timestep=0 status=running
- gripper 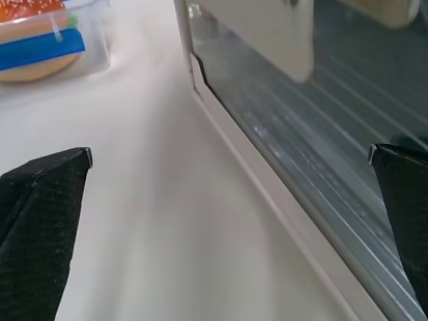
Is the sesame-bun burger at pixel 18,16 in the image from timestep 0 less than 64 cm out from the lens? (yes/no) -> yes
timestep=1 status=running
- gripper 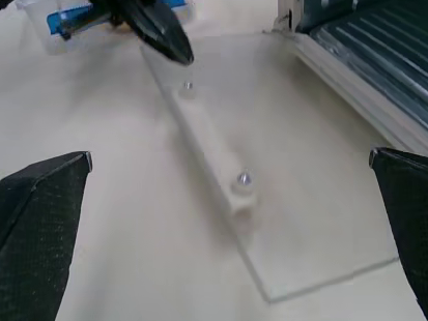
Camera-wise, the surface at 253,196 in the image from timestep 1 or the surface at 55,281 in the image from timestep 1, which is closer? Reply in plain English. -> It looks like the surface at 55,281 in the image from timestep 1 is nearer.
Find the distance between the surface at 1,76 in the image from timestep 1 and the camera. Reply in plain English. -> About 43.1 cm.
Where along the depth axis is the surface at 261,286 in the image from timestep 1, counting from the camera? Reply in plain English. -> Somewhere near 24.0 cm.
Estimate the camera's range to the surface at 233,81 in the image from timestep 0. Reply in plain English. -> Looks like 26.7 cm.
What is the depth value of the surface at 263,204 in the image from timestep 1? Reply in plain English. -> Approximately 27.9 cm.
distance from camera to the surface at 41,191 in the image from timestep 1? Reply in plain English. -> 7.5 cm from the camera.
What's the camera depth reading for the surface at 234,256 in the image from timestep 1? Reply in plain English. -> Maybe 25.5 cm.
